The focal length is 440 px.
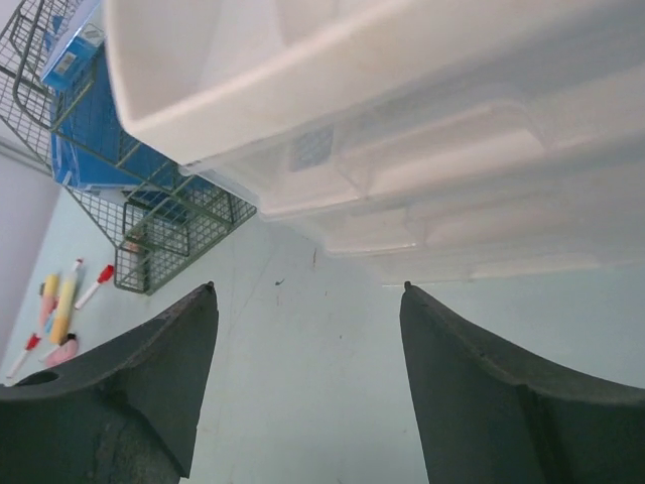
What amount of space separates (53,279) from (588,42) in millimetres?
887

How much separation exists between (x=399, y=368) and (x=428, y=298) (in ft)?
0.684

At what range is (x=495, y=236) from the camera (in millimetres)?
240

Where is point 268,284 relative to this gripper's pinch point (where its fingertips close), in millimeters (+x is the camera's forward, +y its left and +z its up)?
(289, 50, -26)

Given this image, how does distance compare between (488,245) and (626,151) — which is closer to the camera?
(626,151)

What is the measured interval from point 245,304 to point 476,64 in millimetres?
365

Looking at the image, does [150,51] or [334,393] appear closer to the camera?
[150,51]

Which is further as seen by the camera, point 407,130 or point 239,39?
point 239,39

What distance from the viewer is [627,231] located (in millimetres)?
215

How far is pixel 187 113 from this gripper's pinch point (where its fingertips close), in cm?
8.6

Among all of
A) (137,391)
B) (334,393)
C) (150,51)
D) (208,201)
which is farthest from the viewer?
(208,201)

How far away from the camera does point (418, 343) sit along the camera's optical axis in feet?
0.401

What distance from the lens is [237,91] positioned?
6.03 inches

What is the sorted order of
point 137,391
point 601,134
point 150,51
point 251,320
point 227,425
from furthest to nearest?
point 251,320
point 227,425
point 150,51
point 601,134
point 137,391

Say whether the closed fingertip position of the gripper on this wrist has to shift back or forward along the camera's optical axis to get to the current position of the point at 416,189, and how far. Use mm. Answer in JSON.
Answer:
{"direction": "forward", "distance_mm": 52}

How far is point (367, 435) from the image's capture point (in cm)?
31.5

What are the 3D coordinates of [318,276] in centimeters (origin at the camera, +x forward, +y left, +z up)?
(40.1, 0.4, -3.2)

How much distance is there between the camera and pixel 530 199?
0.202 m

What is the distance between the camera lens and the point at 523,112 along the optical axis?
146 mm

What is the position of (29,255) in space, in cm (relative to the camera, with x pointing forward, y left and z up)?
(98.4, 68.0, -3.2)

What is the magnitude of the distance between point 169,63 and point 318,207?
0.340 feet

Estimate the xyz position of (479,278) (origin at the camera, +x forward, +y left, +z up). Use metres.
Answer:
(0.305, -0.109, -0.026)

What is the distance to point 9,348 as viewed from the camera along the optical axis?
0.829 meters

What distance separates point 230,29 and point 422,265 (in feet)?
0.635

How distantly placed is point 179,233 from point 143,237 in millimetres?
91

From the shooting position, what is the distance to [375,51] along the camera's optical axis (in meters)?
0.129

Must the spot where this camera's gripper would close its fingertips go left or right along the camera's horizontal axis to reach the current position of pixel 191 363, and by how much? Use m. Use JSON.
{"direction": "left", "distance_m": 0.029}
